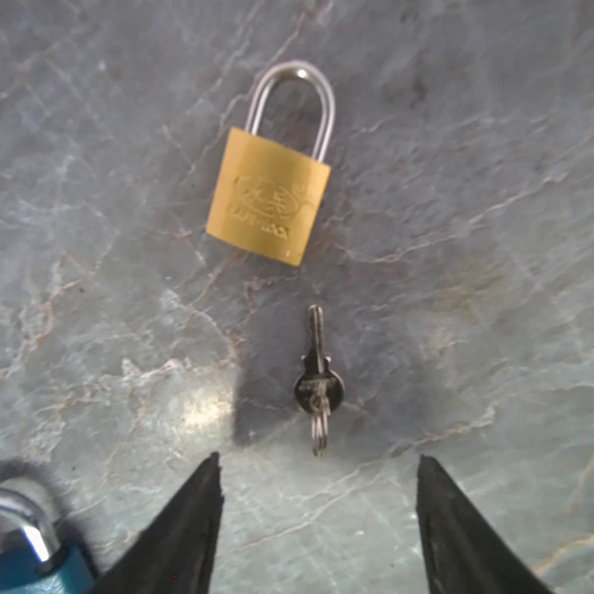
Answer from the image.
Which direction, right or left as seen by the camera, moves the blue padlock located at [48, 570] horizontally farther from the key located at [319, 388]?
left
If a cursor that belongs on the brass padlock located at [272, 182] sat on the blue padlock located at [48, 570] instead, which way would it be off, left or right?
left
